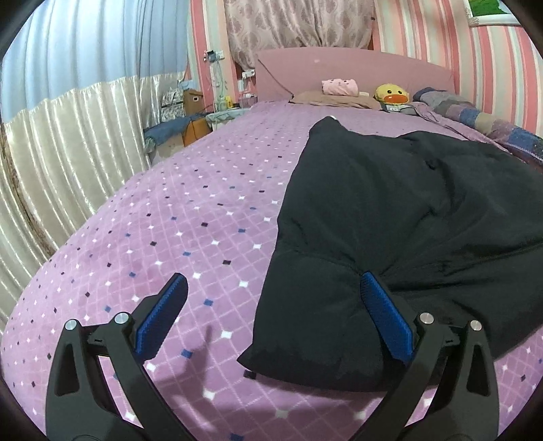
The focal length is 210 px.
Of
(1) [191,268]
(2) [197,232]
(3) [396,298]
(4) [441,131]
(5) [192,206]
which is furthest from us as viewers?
(4) [441,131]

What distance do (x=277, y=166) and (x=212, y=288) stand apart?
0.290 meters

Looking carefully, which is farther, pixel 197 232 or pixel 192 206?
pixel 192 206

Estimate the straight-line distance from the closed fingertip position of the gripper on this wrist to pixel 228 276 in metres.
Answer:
0.078

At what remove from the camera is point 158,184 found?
388 millimetres

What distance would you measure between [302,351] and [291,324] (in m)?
0.015

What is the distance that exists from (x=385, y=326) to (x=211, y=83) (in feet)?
7.808

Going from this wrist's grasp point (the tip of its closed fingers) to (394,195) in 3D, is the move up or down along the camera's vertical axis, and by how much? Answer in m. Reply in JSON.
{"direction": "up", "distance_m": 0.049}

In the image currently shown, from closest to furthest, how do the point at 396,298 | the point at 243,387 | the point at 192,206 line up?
the point at 396,298 < the point at 243,387 < the point at 192,206

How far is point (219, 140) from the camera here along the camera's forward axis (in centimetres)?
64.4

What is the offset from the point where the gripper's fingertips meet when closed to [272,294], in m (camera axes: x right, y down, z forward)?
(0.001, 0.007, -0.024)

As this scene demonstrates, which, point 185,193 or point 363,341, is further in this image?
point 185,193

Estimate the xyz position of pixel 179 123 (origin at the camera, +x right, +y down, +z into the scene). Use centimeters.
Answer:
(-79.1, -79.8, 156.7)

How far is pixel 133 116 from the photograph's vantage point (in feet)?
3.693

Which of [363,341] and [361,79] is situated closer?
[363,341]

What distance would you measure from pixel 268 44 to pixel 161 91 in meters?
1.134

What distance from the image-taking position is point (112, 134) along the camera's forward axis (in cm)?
99.0

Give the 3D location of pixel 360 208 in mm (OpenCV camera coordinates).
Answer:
(60, -5, 131)

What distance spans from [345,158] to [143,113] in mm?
2025

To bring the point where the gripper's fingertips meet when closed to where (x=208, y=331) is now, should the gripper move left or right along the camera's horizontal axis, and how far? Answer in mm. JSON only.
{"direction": "left", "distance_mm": 50}

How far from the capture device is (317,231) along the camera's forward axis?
127mm

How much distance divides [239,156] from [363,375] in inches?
18.63

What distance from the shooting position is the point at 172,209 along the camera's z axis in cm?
30.0

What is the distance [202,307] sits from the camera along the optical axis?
16.5 cm

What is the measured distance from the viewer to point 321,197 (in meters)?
0.140

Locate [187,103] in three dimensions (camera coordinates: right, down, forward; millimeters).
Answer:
(-815, -1089, 1708)

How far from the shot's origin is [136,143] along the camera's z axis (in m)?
1.204
